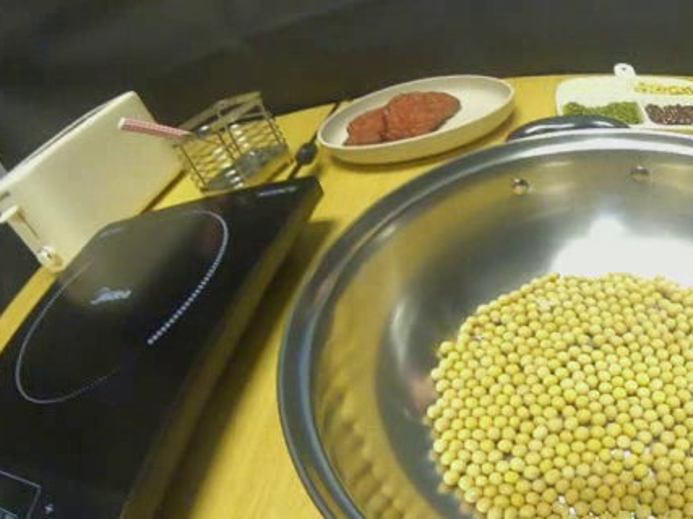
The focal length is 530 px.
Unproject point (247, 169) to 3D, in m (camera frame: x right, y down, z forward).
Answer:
(-0.105, -0.112, 0.541)

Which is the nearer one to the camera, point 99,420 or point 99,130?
point 99,420

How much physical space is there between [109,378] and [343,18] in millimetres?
591

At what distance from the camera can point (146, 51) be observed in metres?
0.751

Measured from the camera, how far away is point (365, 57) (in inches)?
26.77

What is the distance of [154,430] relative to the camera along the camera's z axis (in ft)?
0.776

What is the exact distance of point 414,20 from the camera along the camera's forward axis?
614 millimetres

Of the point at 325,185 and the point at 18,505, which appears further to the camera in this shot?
the point at 325,185

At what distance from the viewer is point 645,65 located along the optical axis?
534 millimetres

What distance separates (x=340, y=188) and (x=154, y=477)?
33.4 centimetres

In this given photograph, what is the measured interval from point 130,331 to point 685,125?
47.7 centimetres

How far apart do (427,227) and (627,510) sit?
176 millimetres

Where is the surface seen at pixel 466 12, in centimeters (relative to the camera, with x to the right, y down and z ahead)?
(12.5, -36.8, 58.3)

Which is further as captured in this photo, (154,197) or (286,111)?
(286,111)

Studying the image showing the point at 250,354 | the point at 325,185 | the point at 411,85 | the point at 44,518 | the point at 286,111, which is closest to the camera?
the point at 44,518

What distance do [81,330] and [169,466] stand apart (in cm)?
15.7

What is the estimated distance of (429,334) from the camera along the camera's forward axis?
0.814 feet

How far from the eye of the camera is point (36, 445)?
256 millimetres

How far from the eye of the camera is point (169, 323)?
0.305 meters

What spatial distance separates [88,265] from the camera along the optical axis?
1.407ft

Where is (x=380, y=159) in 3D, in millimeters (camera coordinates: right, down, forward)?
(27, -105, 471)

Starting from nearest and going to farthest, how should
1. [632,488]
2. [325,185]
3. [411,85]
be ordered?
[632,488] < [325,185] < [411,85]

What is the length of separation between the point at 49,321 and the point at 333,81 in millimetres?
531
